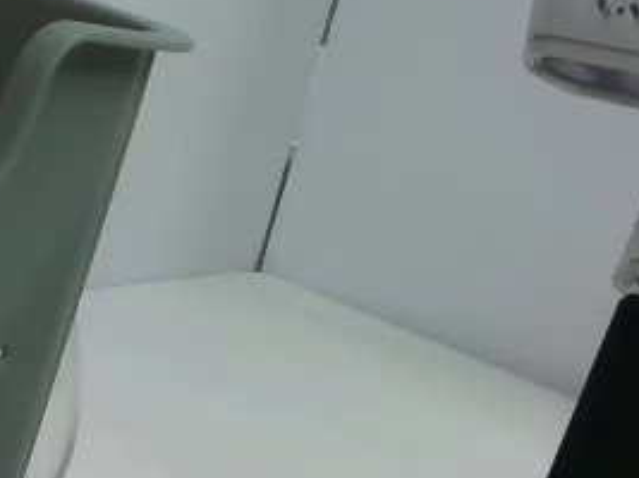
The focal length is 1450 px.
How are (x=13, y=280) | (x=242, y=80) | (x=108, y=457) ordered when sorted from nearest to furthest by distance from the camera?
(x=13, y=280), (x=108, y=457), (x=242, y=80)

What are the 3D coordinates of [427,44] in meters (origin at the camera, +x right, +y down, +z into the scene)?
(0.070, -0.127, 0.954)

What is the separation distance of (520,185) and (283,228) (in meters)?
0.17

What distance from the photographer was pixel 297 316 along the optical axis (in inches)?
36.06

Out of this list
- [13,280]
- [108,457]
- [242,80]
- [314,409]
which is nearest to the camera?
[13,280]

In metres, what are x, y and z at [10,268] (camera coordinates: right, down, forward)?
(-0.065, 0.006, 0.305)

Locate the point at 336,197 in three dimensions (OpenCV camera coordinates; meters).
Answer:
(0.011, -0.028, 0.986)

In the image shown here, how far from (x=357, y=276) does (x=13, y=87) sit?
713mm

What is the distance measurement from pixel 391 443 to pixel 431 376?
0.502 feet

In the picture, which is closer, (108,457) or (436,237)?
(108,457)

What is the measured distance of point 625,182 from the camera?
0.91 meters

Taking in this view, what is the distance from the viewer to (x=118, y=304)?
0.83 m

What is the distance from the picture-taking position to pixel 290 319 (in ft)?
2.99

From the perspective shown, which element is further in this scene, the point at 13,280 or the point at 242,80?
the point at 242,80

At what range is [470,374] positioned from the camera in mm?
908

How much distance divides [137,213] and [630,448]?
53.7cm

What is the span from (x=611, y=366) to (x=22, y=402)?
14.2 centimetres

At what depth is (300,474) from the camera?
25.55 inches

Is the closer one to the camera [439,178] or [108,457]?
[108,457]

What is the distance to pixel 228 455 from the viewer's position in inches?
25.44

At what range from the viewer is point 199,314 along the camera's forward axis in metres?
0.86

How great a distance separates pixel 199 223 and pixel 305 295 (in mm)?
99

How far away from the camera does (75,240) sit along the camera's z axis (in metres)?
0.32
